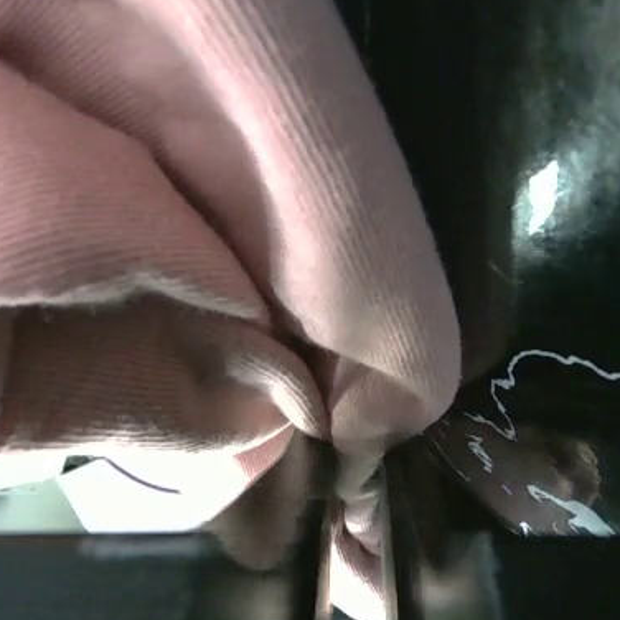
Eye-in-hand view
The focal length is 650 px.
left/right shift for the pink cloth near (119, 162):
2.4 cm left.
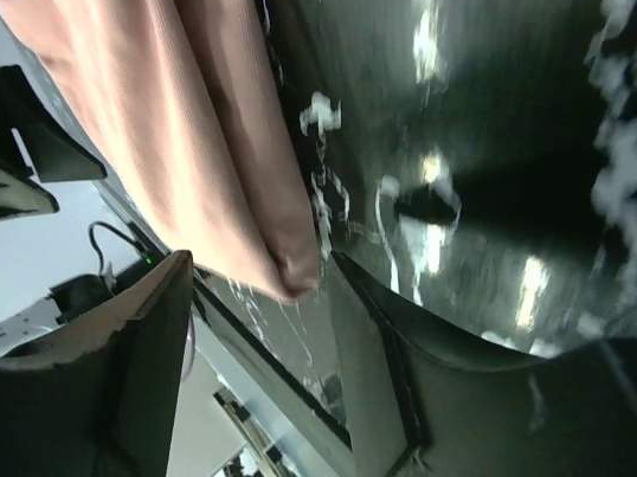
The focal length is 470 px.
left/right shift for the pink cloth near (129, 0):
3.6 cm left.
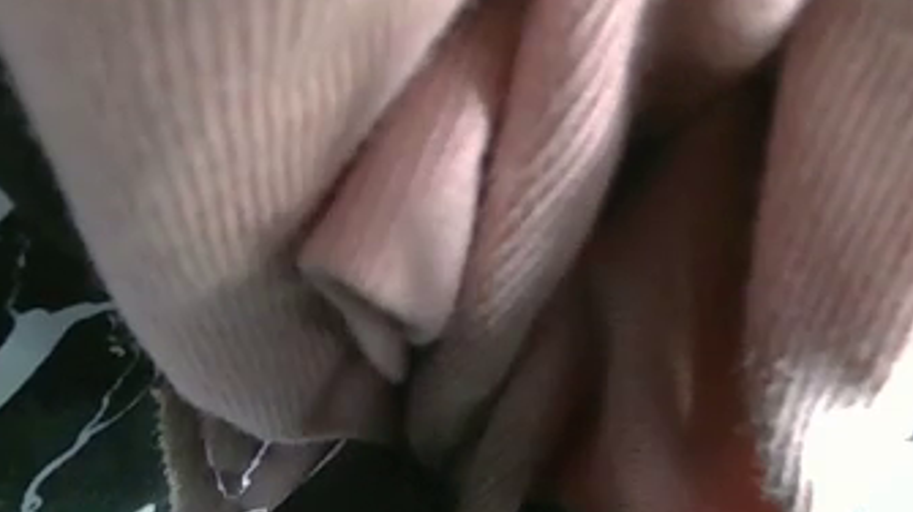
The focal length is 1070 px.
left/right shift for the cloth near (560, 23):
0.7 cm right.
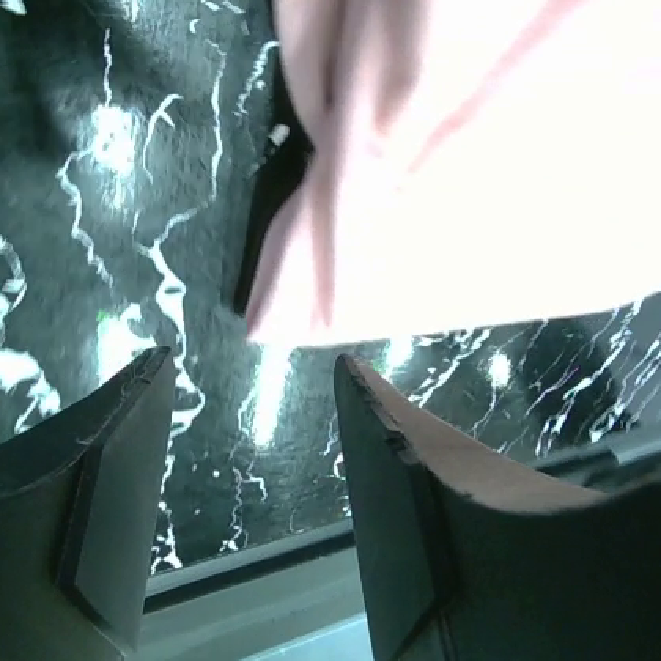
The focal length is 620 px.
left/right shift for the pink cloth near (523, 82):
8.1 cm right.
